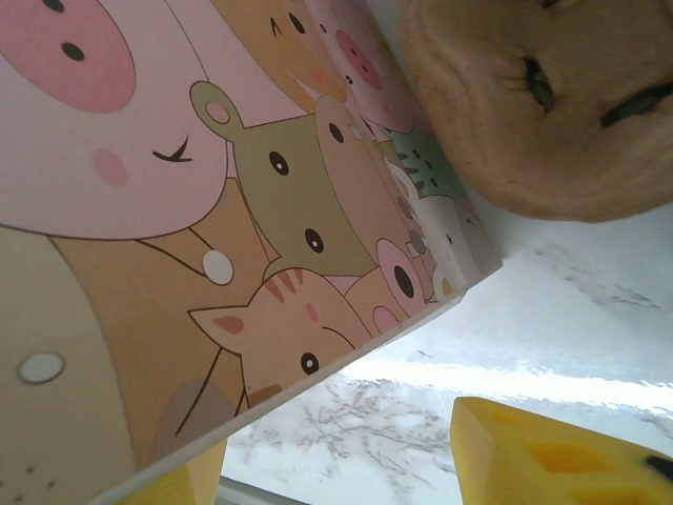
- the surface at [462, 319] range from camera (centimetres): 20
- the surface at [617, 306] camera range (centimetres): 16
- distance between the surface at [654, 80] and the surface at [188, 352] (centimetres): 16
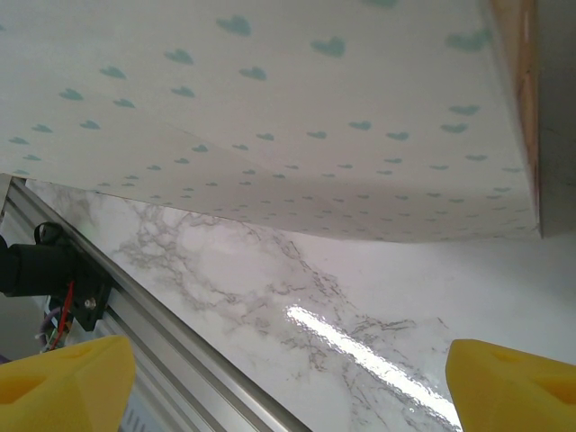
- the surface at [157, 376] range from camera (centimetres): 34
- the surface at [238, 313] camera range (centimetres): 29
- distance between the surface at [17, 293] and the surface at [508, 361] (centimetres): 48
